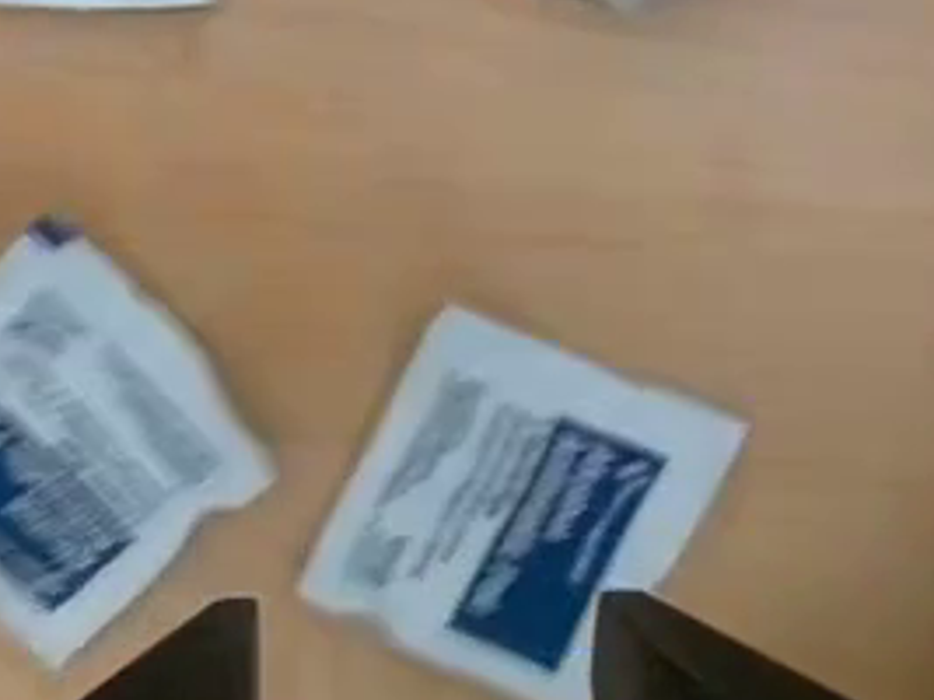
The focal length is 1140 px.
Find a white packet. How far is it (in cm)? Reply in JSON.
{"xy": [536, 477], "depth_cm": 16.8}
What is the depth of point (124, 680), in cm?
8.4
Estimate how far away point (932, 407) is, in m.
0.167
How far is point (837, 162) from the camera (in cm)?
15.5
